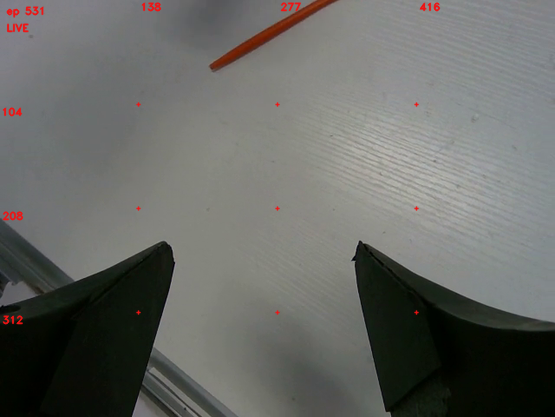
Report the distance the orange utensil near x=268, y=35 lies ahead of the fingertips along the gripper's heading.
Estimated 224mm.
